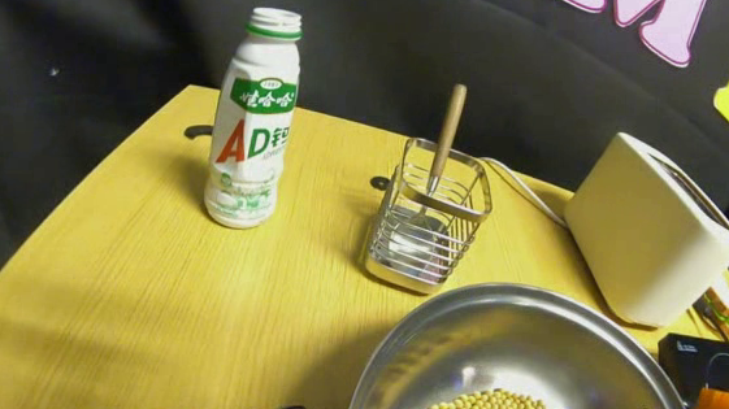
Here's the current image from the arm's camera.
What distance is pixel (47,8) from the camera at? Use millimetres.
419
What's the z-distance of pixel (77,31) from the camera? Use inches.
18.5
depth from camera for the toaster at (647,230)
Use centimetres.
38.8
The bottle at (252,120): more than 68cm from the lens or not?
No
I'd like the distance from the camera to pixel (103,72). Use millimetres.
534
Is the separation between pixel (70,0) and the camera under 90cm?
Yes
